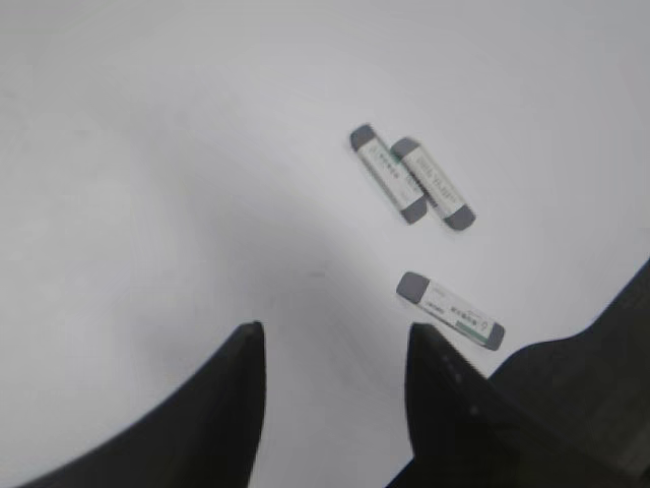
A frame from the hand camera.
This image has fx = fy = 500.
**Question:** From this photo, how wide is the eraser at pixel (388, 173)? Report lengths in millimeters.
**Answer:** 18 mm

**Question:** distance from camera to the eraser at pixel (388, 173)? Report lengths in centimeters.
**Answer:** 29.5 cm

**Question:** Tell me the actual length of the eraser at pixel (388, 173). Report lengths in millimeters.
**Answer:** 65 mm

